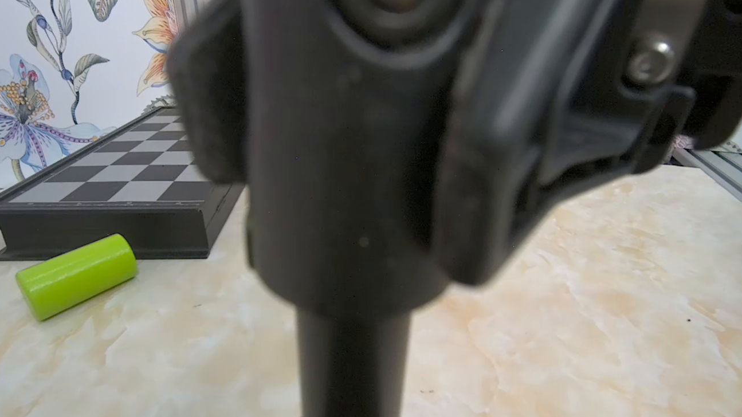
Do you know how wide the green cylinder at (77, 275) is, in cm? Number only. 3.0
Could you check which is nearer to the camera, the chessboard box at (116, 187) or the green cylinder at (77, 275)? green cylinder
